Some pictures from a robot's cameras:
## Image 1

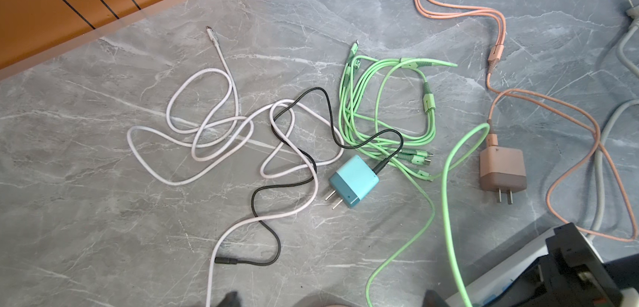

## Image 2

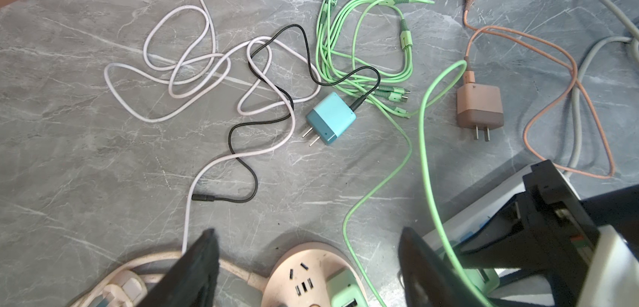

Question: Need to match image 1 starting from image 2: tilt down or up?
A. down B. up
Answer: B

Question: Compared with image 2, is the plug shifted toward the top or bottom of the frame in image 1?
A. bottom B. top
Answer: A

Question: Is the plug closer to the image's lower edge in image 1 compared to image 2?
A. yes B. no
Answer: A

